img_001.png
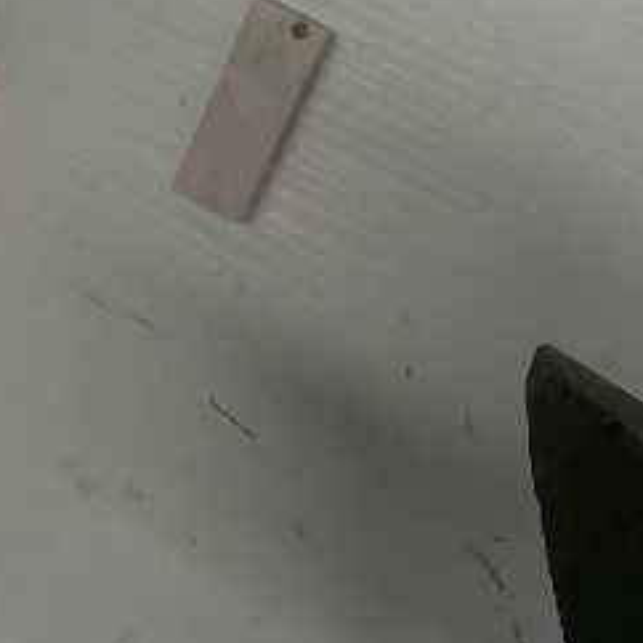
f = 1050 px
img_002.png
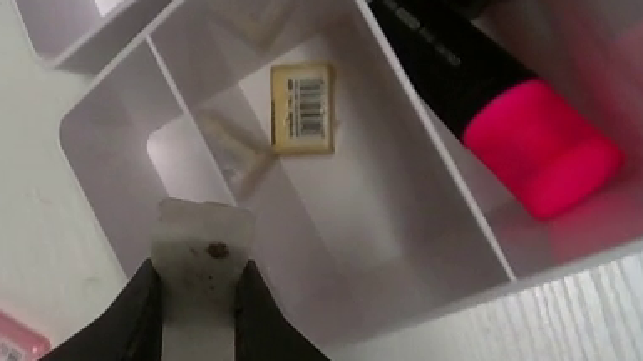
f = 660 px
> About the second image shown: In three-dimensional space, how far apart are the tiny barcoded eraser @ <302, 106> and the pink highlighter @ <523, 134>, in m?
0.085 meters.
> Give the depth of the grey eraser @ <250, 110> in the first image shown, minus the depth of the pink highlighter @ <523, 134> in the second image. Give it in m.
0.088 meters.
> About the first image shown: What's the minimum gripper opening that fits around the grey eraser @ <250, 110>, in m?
0.022 meters.
